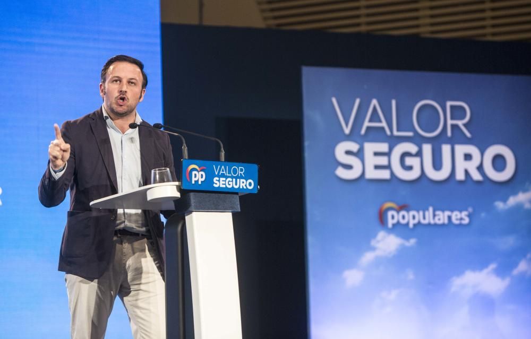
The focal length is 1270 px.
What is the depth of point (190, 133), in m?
4.83
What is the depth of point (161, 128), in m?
4.72
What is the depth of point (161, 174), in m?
4.61
